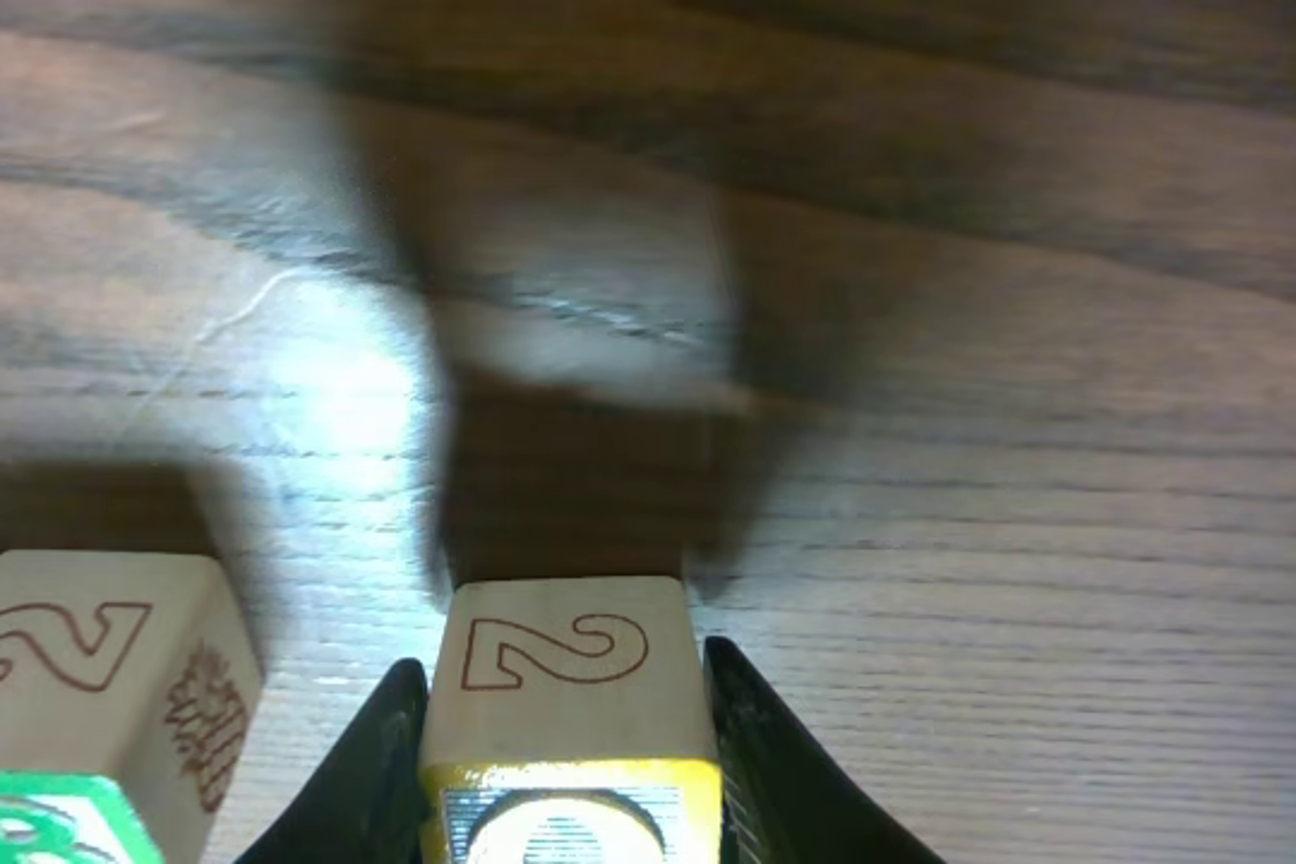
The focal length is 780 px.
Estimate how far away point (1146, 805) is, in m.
0.128
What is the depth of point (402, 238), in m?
0.074
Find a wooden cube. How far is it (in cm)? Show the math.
Pixel: (567, 735)
Edges: (426, 720), (709, 720)
Size in the image = 709 − 426 = 283 px
Real size ≈ 2.9 cm
Distance = focal length × real size / size in the image = 780 × 2.9 / 283 = 8.0 cm
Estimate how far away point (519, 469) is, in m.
0.090
